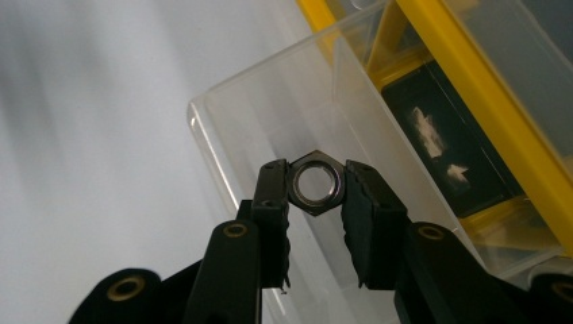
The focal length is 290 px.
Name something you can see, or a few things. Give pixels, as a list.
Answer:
- steel hex nut (315, 182)

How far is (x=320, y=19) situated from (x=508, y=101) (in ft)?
0.517

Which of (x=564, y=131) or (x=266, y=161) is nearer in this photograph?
(x=564, y=131)

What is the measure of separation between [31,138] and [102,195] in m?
0.090

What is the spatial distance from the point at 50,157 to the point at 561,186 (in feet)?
1.084

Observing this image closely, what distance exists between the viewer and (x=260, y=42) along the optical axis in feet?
0.821

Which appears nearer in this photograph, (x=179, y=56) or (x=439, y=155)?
(x=439, y=155)

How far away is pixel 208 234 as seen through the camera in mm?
222

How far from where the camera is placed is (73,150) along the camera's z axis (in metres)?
0.249

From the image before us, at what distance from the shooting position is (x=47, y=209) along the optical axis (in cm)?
24.1

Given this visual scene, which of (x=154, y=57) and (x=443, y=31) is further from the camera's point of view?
(x=154, y=57)

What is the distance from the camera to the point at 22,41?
27.9cm

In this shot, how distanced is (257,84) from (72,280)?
8.52 inches

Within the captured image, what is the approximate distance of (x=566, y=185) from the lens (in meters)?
0.092

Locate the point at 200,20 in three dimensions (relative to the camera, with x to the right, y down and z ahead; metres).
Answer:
(-0.076, -0.126, 0.261)

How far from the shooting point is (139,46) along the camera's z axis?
263mm

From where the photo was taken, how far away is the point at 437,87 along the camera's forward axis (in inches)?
7.82

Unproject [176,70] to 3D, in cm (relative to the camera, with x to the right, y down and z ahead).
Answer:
(-9.5, -7.9, 25.4)
